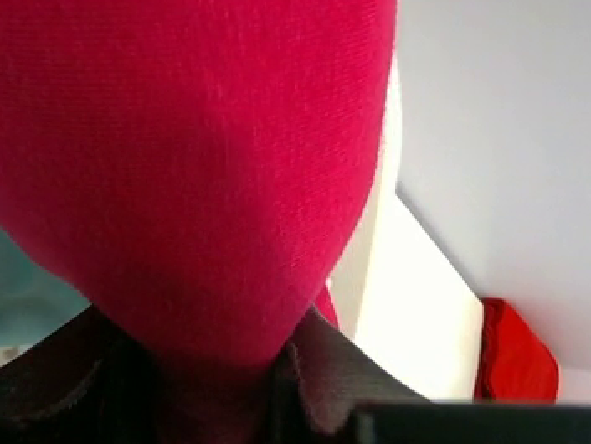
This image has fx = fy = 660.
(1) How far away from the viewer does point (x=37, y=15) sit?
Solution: 6.4 cm or so.
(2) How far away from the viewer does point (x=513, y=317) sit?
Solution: 79.3 cm or so.
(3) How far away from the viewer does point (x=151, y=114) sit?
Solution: 7.1 cm or so.
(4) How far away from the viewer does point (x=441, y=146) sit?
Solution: 45.8 cm or so.
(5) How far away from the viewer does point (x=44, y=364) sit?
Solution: 8.3 cm or so.
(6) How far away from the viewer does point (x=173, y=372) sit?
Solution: 9.5 cm or so.
